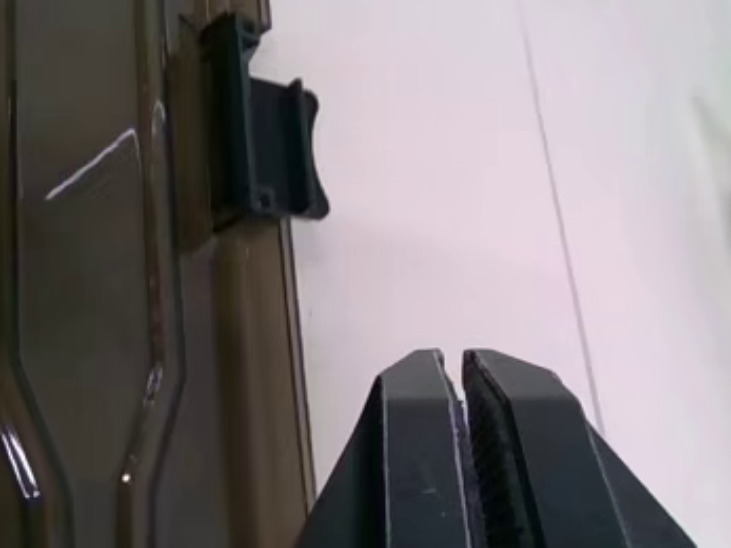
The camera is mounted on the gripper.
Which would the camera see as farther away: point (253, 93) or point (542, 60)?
Point (542, 60)
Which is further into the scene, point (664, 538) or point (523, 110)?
Point (523, 110)
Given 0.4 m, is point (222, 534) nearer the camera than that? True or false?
True
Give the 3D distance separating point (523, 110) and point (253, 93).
~0.169 m
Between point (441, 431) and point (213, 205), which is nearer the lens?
Point (441, 431)
